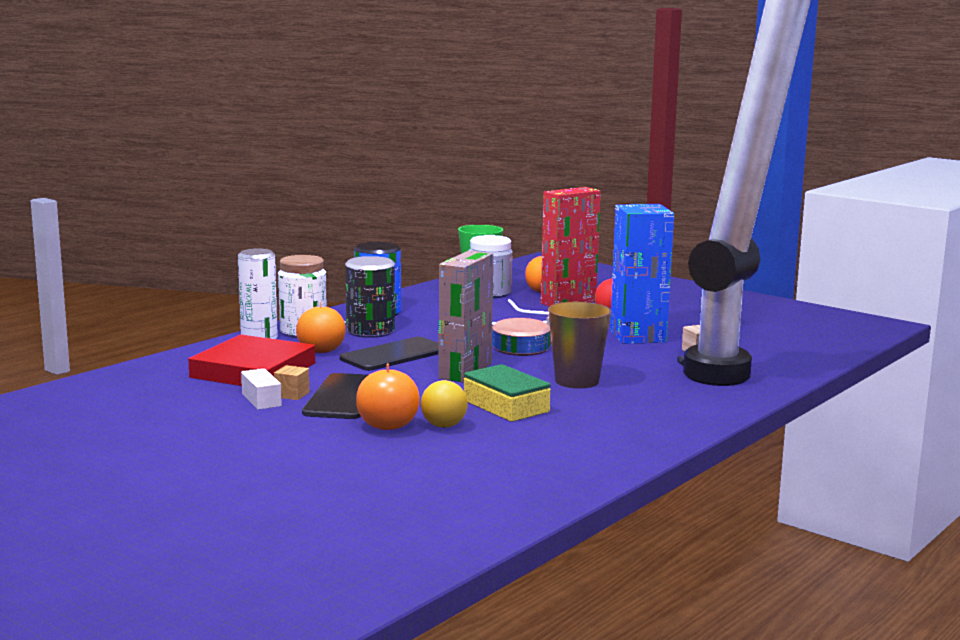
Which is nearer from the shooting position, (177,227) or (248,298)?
(248,298)

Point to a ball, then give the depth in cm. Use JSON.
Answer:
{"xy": [444, 404], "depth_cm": 148.8}

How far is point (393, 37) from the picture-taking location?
5.050 m

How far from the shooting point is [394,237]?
5.272 meters

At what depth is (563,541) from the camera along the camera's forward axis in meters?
1.258

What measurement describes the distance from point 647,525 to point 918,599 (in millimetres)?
695

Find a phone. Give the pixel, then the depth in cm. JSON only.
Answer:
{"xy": [391, 353], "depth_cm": 177.9}

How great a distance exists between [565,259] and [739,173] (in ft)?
1.573

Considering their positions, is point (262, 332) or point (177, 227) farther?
point (177, 227)

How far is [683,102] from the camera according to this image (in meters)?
4.862

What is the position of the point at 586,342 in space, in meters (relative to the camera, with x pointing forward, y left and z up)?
(1.643, -0.139, -0.029)

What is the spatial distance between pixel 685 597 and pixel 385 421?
1.629 meters

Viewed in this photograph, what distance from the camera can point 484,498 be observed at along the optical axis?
1319mm

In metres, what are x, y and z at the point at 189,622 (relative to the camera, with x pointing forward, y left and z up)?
(1.062, 0.246, -0.256)

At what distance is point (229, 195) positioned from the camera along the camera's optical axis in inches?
212.19

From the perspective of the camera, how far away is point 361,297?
6.110 feet

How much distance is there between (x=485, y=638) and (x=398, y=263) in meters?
1.081

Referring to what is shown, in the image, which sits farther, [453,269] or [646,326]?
[646,326]

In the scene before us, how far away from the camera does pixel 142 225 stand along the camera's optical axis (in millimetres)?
5519
